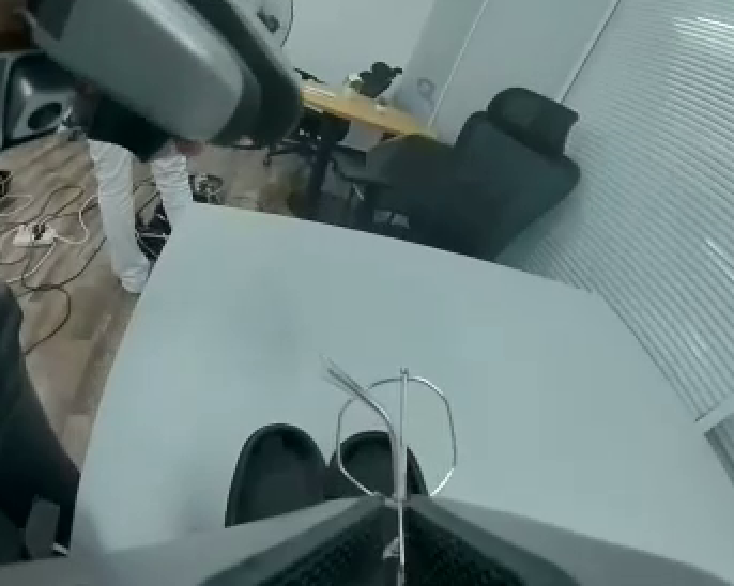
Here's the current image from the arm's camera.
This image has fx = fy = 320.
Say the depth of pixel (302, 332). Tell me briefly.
Along the camera's viewing axis, pixel (302, 332) is 34.2cm out.
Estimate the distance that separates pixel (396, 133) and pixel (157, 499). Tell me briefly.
Pixel (396, 133) and pixel (157, 499) sit about 163.9cm from each other.
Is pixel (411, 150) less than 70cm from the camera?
No.
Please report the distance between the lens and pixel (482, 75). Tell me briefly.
Pixel (482, 75) is at a depth of 147.3cm.
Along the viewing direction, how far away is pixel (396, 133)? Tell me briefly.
Pixel (396, 133) is at a depth of 150.8cm.
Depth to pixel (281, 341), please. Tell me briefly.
From the viewpoint of this photo, pixel (281, 341) is 32.5cm away.
